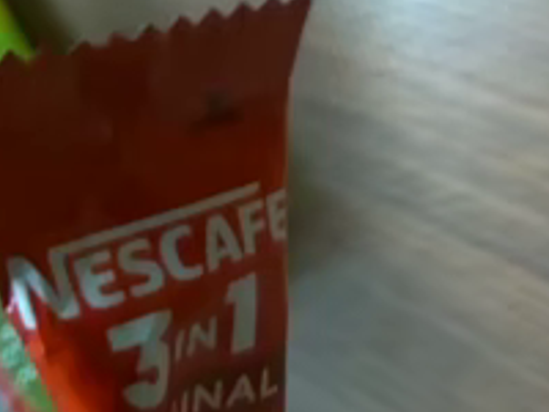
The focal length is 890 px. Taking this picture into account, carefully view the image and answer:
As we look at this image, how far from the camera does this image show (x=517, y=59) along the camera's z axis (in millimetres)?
181

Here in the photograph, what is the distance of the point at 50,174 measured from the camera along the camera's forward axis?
102 mm

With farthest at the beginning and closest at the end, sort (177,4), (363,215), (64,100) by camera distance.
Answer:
(177,4) → (363,215) → (64,100)

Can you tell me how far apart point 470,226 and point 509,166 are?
0.046 ft

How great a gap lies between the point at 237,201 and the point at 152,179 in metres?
0.011

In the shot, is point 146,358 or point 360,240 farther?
point 360,240

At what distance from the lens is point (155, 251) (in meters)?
0.107

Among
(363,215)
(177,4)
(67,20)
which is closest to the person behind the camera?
(363,215)

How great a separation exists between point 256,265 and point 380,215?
0.285 ft

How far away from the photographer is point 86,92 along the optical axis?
103 millimetres

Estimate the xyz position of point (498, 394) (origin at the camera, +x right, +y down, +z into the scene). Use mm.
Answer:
(43, 37, 183)

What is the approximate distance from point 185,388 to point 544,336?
9.2 centimetres

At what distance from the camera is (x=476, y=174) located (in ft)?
0.609

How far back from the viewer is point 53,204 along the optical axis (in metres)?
0.102

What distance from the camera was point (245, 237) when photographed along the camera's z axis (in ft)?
0.371

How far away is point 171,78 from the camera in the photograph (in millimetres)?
107

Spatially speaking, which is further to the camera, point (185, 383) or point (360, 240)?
point (360, 240)

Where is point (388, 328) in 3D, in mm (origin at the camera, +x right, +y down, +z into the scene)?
(24, 26, 196)

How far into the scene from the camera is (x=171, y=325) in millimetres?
108

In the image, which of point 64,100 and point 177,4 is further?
point 177,4

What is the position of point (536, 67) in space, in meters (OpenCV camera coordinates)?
(0.049, -0.027, 0.179)

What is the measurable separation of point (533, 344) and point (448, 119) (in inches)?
1.88
